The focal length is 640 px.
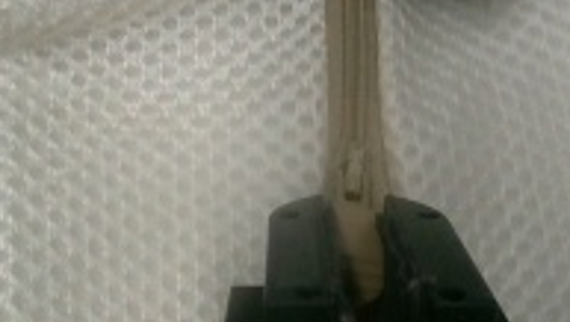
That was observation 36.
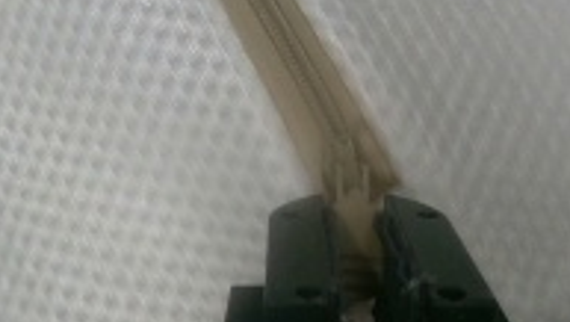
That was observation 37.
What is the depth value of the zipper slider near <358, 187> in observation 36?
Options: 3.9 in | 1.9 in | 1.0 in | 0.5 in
3.9 in
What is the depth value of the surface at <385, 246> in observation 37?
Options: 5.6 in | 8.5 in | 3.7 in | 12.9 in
3.7 in
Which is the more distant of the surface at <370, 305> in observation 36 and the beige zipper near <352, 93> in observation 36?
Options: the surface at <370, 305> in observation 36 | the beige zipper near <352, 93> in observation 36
the beige zipper near <352, 93> in observation 36
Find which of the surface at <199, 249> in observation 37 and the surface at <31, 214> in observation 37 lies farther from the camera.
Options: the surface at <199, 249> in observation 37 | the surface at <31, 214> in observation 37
the surface at <31, 214> in observation 37
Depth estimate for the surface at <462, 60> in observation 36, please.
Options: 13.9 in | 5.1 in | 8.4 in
5.1 in
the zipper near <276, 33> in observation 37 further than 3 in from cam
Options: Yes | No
Yes
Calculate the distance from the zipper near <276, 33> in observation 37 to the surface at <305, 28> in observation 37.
0.3 in
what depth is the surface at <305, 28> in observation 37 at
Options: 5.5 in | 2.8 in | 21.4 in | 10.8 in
5.5 in
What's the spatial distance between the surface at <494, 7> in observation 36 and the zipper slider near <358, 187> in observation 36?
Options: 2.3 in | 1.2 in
2.3 in
